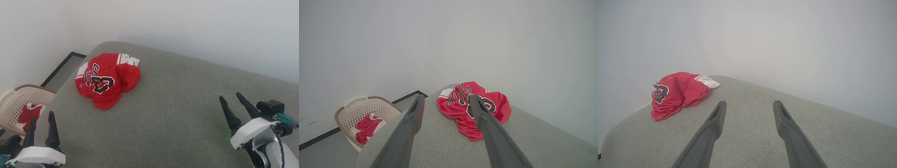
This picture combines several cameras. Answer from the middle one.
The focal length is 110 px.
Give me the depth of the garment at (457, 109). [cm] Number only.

32.8

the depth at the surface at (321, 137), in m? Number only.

0.543

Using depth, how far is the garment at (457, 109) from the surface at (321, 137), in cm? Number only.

73.1

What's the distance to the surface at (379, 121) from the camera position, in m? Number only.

0.630

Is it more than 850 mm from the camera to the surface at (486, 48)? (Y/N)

N.

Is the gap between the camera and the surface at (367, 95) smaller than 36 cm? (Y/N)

N.

